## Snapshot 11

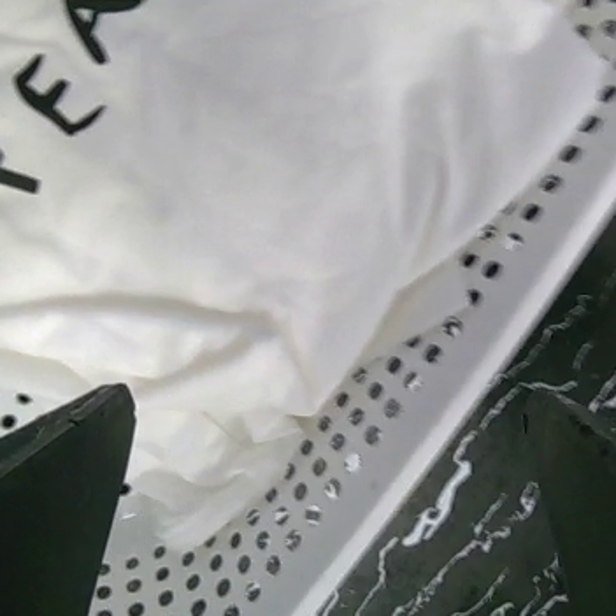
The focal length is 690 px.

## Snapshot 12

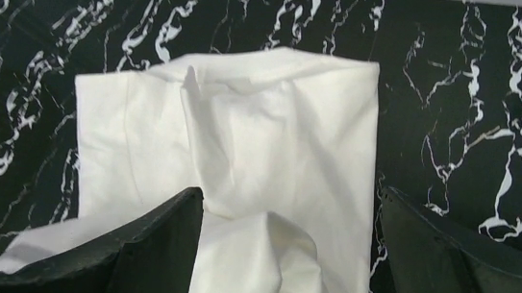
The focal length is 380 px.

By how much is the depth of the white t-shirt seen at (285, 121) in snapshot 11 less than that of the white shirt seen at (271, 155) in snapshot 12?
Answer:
6.8 cm
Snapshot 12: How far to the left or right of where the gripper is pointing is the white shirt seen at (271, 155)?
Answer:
1.5 cm left
